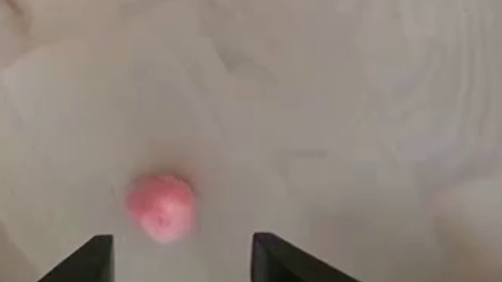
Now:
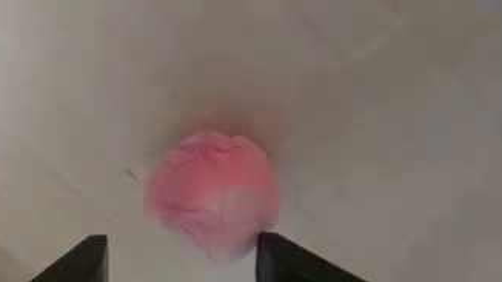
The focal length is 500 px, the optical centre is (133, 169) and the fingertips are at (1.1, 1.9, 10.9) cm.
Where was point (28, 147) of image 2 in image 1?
[49, 160]
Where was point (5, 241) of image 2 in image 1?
[8, 226]
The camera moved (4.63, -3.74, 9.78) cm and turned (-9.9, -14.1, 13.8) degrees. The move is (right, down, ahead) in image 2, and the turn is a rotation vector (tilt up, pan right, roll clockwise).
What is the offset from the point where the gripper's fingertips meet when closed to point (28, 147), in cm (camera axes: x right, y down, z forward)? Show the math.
In image 1: (49, 160)
Lens distortion: small
Corrected for the turn = (49, 160) rotated by (9.9, 14.1, -13.8) degrees = (161, 79)
Disparity in x = 161 − 28 = 133 px
Pixels from centre = 161 − 133 = 28 px
Depth = (focal length × move right − pixels from centre × move ahead) / disparity = (500 × 4.63 − 28 × 9.78) / 133 = (2315 − 273.84) / 133 = 2041.16 / 133 = 15.3 cm
Right of the camera = (x − centre x) × depth / focal length = (28 − 133) × 15.3 / 500 = -3.2 cm
Down from the camera = (y − centre y) × depth / focal length = (147 − 169) × 15.3 / 500 = -0.7 cm
From the fingertips = (right, down, depth) − fingertips = (-3.2, -0.7, 15.3) − (1.1, 1.9, 10.9) = (-4.3, -2.6, 4.4) cm
Between the fingers? no
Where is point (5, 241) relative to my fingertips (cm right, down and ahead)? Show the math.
In image 1: (8, 226)
Lens distortion: small
Corrected for the turn = (8, 226) rotated by (9.9, 14.1, -13.8) degrees = (139, 152)
Disparity in x = 139 − 5 = 134 px
Pixels from centre = 139 − 133 = 6 px
Depth = (focal length × move right − pixels from centre × move ahead) / disparity = (500 × 4.63 − 6 × 9.78) / 134 = (2315 − 58.68) / 134 = 2256.32 / 134 = 16.8 cm
Right of the camera = (x − centre x) × depth / focal length = (5 − 133) × 16.8 / 500 = -4.3 cm
Down from the camera = (y − centre y) × depth / focal length = (241 − 169) × 16.8 / 500 = 2.4 cm
From the fingertips = (right, down, depth) − fingertips = (-4.3, 2.4, 16.8) − (1.1, 1.9, 10.9) = (-5.4, 0.5, 5.9) cm
Between the fingers? no
